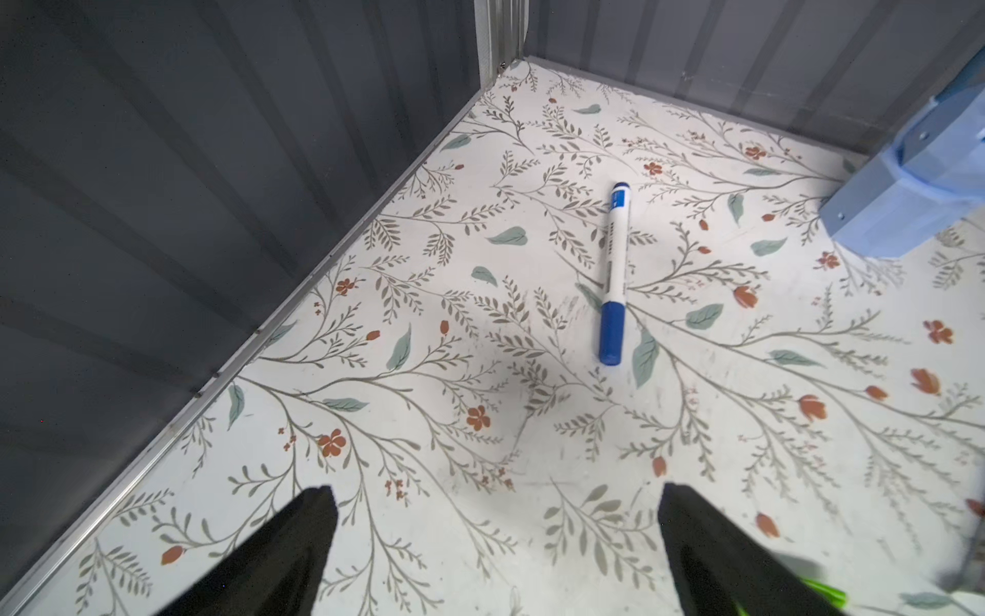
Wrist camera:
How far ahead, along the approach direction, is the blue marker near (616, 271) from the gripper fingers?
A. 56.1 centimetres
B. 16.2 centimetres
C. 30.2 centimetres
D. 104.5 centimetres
B
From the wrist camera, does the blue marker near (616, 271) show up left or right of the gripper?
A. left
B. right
B
